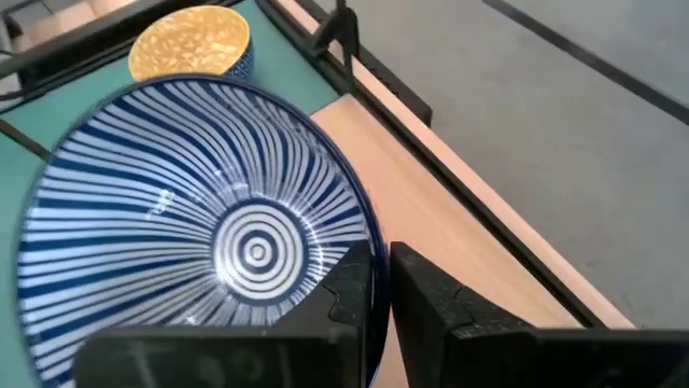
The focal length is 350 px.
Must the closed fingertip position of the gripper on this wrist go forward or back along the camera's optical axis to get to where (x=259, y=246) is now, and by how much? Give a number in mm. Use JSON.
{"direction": "forward", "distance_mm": 40}

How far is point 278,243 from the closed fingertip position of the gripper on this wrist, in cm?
5.5

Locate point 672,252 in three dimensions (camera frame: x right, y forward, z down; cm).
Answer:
(100.1, 106.0, 17.5)

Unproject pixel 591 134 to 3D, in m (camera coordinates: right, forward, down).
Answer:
(0.911, 1.284, -0.229)

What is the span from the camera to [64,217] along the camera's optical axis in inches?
4.90

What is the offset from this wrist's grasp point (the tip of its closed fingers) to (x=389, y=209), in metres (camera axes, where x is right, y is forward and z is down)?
(0.020, 0.145, -0.009)

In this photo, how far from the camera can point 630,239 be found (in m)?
1.09

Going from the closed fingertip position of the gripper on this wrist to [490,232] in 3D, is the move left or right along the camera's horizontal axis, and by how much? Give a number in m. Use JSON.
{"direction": "right", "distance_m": 0.093}

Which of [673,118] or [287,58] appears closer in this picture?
[287,58]

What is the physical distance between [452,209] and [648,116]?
4.982ft

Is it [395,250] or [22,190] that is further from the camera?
[22,190]

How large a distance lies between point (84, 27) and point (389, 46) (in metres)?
1.37

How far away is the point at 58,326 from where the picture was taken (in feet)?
0.38

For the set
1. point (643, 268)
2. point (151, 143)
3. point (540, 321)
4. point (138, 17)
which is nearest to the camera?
point (151, 143)

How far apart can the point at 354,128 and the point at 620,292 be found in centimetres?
114.5

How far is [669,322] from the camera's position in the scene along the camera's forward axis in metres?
0.98

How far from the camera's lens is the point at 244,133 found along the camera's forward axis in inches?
5.00

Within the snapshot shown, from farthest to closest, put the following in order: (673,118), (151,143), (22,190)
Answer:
(673,118) > (22,190) > (151,143)

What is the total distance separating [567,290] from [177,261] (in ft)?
0.77

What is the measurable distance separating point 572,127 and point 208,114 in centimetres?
150.4

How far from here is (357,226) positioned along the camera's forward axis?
0.411 feet

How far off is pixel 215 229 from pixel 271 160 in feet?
0.14

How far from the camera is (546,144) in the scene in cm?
128.1

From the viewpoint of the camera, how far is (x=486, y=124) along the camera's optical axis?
1349 millimetres

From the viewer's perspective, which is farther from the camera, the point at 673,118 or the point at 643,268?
the point at 673,118

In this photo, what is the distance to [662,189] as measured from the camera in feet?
3.79

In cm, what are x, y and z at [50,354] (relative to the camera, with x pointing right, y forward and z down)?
(-9.6, 11.1, 5.1)
